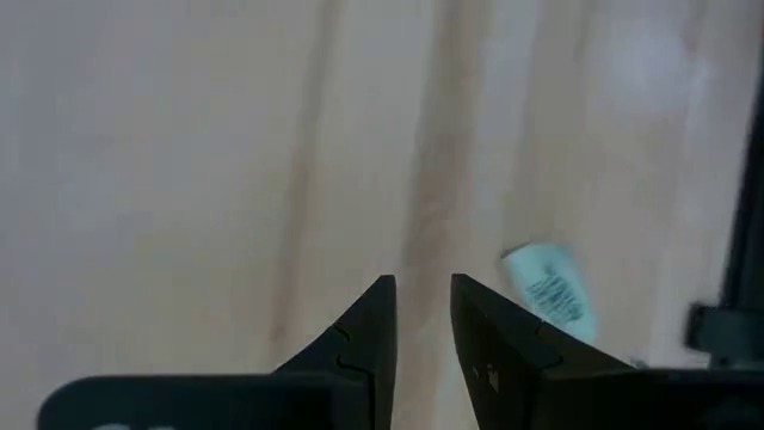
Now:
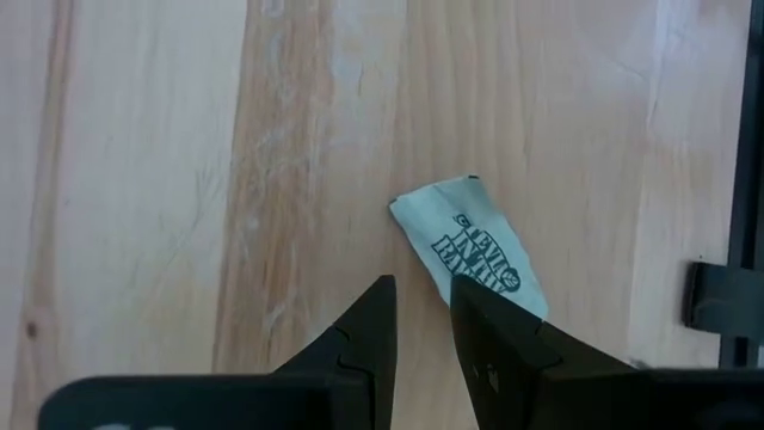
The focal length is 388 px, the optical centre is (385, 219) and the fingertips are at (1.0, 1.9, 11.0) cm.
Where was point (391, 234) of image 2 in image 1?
[501, 279]
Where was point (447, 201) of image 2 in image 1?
[538, 258]
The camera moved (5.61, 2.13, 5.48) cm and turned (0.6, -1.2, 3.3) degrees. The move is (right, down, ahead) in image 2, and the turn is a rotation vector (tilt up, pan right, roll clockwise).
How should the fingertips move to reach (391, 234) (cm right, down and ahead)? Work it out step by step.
Match in image 1: (501, 279)
Lens distortion: small
Without the rotation = (501, 279) rotated by (-0.6, 1.2, -3.3) degrees = (514, 277)
Shift in x = 514 - 391 = 123 px
Pixels from centre = 514 - 385 = 129 px
Depth = (focal length * move right - pixels from centre * move ahead) / shift = (388 * 5.61 - 129 * 5.48) / 123 = (2176.68 - 706.92) / 123 = 1469.76 / 123 = 11.9 cm
Right of the camera = (x - centre x) * depth / focal length = (391 - 385) * 11.9 / 388 = 0.2 cm
Down from the camera = (y - centre y) * depth / focal length = (234 - 219) * 11.9 / 388 = 0.5 cm
Offset = (right, down, depth) - fingertips = (0.2, 0.5, 11.9) - (1.0, 1.9, 11.0) = (-0.8, -1.4, 0.9) cm
Between the fingers? maybe
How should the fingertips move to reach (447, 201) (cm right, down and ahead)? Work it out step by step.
Match in image 1: (538, 258)
Lens distortion: small
Without the rotation = (538, 258) rotated by (-0.6, 1.2, -3.3) degrees = (550, 253)
Shift in x = 550 - 447 = 103 px
Pixels from centre = 550 - 385 = 165 px
Depth = (focal length * move right - pixels from centre * move ahead) / shift = (388 * 5.61 - 165 * 5.48) / 103 = (2176.68 - 904.2) / 103 = 1272.48 / 103 = 12.4 cm
Right of the camera = (x - centre x) * depth / focal length = (447 - 385) * 12.4 / 388 = 2.0 cm
Down from the camera = (y - centre y) * depth / focal length = (201 - 219) * 12.4 / 388 = -0.6 cm
Offset = (right, down, depth) - fingertips = (2.0, -0.6, 12.4) - (1.0, 1.9, 11.0) = (1.0, -2.5, 1.4) cm
Between the fingers? no
